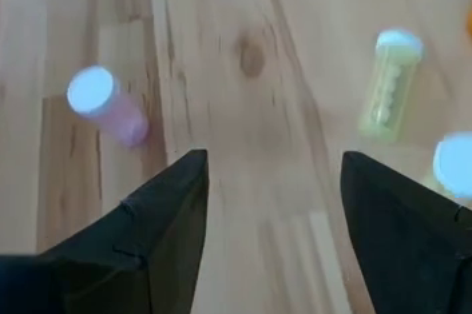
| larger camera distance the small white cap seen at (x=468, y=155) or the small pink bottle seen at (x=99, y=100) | the small pink bottle |
